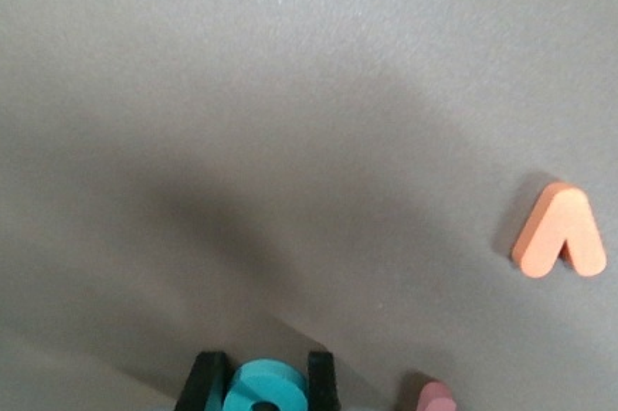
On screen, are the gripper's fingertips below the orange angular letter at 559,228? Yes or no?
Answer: Yes
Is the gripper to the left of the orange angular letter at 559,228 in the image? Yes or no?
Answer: Yes
